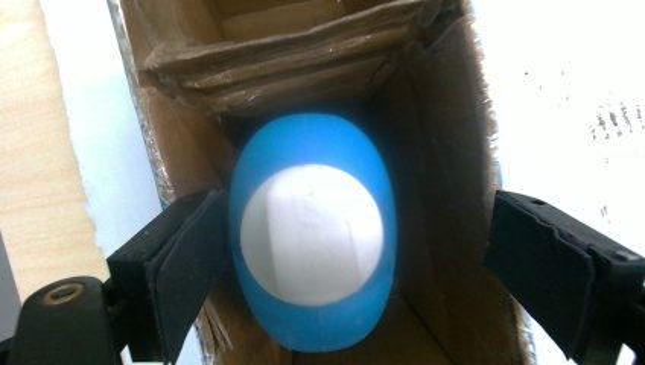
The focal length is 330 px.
Of the pair the spot at pixel <303, 314> and the spot at pixel <146, 180>, the one farther out is the spot at pixel <146, 180>.
The spot at pixel <568, 88> sits 0.278 meters from the camera.
The straight-line distance between the spot at pixel <303, 314> and the spot at pixel <326, 339> is 0.014 meters.
